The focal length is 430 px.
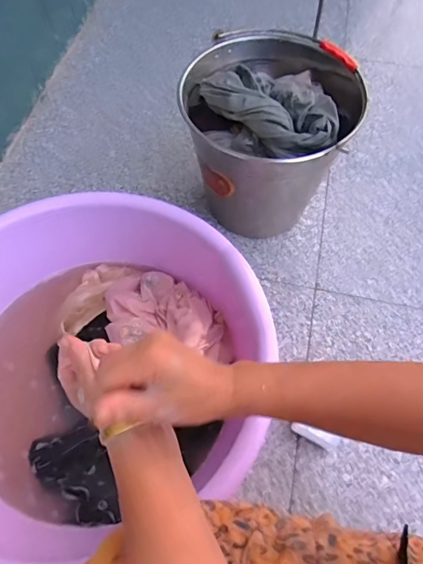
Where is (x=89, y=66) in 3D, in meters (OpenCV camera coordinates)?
(-0.338, -0.597, 1.181)

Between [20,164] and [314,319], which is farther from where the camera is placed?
[20,164]

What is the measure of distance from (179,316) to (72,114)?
70.7 centimetres

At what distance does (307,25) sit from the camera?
1266 millimetres

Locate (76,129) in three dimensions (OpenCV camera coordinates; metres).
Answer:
(-0.343, -0.389, 1.084)

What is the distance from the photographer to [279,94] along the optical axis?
2.425ft

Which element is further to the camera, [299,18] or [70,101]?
[299,18]

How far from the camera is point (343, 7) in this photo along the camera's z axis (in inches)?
51.46

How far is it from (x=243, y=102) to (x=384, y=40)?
801mm

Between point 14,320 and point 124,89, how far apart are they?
720 mm

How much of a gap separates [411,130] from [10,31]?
99.9 centimetres

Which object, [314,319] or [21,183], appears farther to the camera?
[21,183]

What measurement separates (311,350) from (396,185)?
1.588 feet

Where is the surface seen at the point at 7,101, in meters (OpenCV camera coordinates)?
(-0.490, -0.434, 1.025)

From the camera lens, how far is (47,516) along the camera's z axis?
630 millimetres

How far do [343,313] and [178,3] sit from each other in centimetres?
109.4

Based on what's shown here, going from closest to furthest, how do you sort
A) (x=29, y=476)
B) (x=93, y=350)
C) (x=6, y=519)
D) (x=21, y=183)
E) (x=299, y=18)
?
(x=93, y=350), (x=6, y=519), (x=29, y=476), (x=21, y=183), (x=299, y=18)

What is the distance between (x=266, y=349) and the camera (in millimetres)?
638

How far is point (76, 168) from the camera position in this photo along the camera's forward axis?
1.023m

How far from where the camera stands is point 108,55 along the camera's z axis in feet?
3.943

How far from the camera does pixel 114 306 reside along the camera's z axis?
2.490 feet

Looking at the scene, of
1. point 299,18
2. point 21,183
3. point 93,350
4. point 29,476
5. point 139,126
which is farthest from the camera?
point 299,18

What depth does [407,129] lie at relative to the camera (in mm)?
1081
